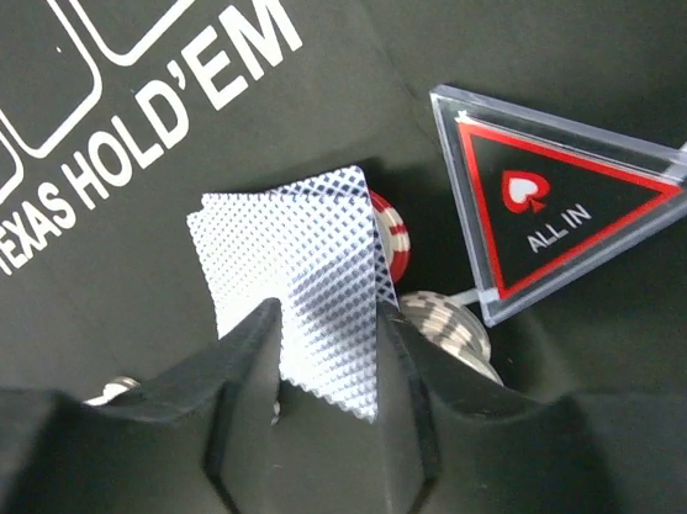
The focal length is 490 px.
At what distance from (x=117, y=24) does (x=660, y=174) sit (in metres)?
0.17

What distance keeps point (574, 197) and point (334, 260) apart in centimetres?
6.9

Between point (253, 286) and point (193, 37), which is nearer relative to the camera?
point (193, 37)

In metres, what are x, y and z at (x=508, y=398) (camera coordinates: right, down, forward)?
(0.026, 0.022, 0.076)

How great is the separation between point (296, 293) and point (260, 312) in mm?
33

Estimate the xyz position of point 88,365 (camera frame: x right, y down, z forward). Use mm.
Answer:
(-152, 64, 285)

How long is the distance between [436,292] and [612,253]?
0.06 m

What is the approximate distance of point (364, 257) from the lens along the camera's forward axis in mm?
143

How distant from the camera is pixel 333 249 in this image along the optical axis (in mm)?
149

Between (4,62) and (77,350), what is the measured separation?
16.2cm

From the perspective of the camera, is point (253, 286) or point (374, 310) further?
point (253, 286)

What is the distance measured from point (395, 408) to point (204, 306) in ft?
0.43

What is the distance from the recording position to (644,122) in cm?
11.4

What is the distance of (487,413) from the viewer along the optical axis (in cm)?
6.7

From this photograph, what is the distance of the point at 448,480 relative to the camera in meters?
0.06

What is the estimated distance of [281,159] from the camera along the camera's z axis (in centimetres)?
16.2

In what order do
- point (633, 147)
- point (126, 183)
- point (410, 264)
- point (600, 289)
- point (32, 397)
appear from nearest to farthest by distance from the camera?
point (32, 397) → point (633, 147) → point (600, 289) → point (410, 264) → point (126, 183)

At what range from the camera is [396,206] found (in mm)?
152

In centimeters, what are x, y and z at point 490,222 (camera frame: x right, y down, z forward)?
(4.0, -1.0, 13.4)

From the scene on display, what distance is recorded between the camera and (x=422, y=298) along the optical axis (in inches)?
6.23

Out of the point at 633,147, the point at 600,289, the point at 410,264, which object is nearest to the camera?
the point at 633,147

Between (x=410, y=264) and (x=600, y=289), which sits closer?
(x=600, y=289)

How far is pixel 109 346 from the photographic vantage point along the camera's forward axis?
0.27 metres
